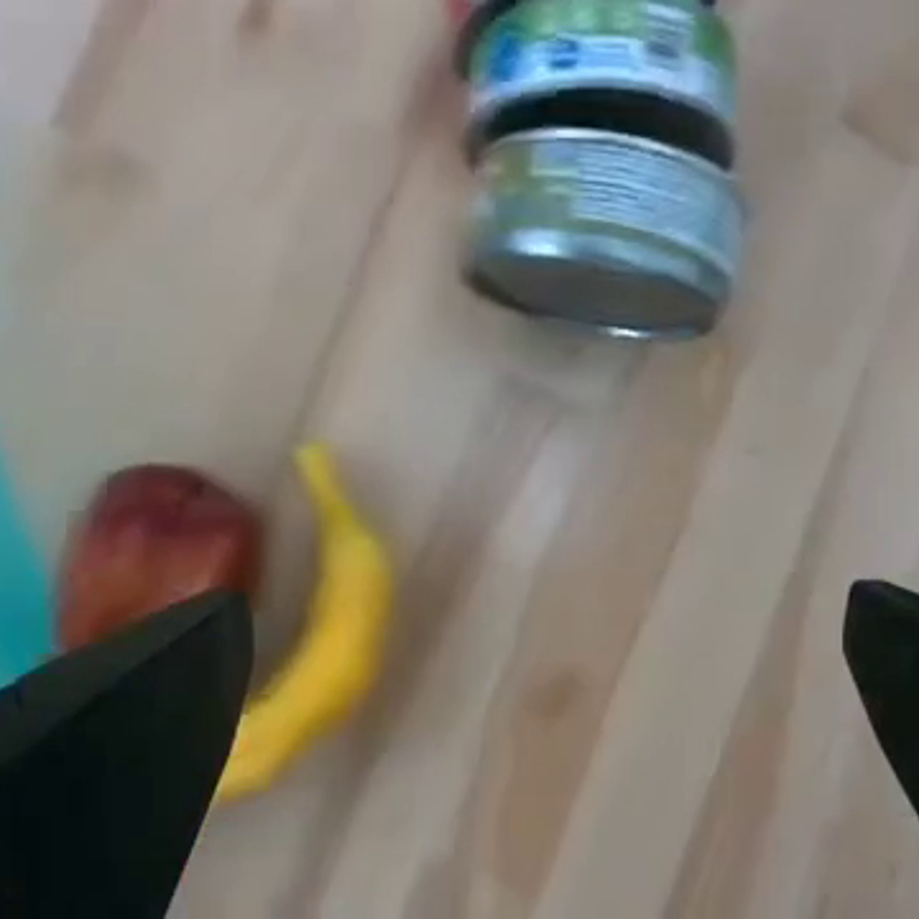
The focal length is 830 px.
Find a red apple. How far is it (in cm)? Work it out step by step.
Position in the image: (164, 537)
Edge pixels: (59, 572), (251, 509)
Span in the image = √((251 - 59)² + (572 - 509)²) = 202 px
Physical span ≈ 5.4 cm
Distance from the camera = focal length · physical span / span in the image = 830 · 5.4 / 202 = 22.2 cm
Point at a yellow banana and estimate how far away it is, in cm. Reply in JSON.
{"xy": [317, 687], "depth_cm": 25.1}
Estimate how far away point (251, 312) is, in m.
0.29
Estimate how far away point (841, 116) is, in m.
0.32
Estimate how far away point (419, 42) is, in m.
0.30
